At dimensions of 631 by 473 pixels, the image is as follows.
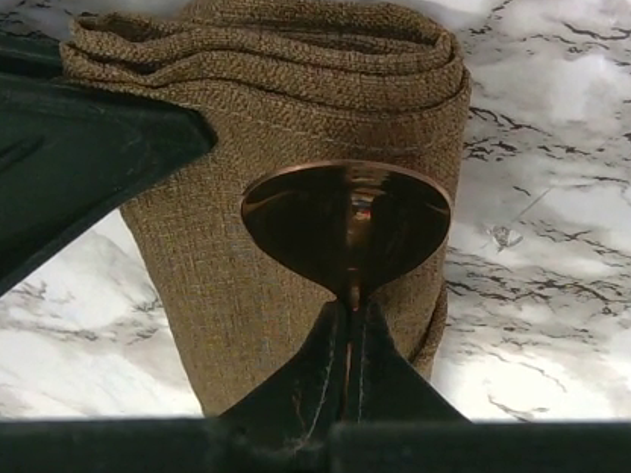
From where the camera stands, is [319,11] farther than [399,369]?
Yes

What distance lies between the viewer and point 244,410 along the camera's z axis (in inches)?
3.33

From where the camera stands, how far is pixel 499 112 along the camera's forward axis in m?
0.133

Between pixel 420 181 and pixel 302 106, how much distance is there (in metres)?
0.029

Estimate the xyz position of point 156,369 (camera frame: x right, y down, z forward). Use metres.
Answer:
(-0.068, 0.057, 0.265)

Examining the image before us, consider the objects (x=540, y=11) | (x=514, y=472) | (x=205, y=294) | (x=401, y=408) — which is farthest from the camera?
(x=205, y=294)

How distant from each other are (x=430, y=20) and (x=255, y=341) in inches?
4.46

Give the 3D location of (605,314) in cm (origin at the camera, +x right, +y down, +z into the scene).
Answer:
(8.3, 2.2, 16.2)

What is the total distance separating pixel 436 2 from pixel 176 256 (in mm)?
99

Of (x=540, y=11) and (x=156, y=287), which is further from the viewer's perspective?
(x=156, y=287)

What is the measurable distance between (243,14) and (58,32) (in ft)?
0.199

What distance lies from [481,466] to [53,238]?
13.2 cm

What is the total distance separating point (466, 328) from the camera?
0.184m

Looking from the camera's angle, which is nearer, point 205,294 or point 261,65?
point 261,65

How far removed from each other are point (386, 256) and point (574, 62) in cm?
5.9

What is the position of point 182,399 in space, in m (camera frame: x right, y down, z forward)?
(-0.059, 0.074, 0.277)

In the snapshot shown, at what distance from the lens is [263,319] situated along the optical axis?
0.184 m

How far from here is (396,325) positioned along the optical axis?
0.538 ft

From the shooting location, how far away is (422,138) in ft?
0.406

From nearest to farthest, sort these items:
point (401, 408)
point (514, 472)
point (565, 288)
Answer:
point (514, 472), point (401, 408), point (565, 288)

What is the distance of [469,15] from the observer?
12.1 centimetres

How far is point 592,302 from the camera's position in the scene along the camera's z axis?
161 millimetres

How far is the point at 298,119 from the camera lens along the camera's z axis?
12.5 centimetres
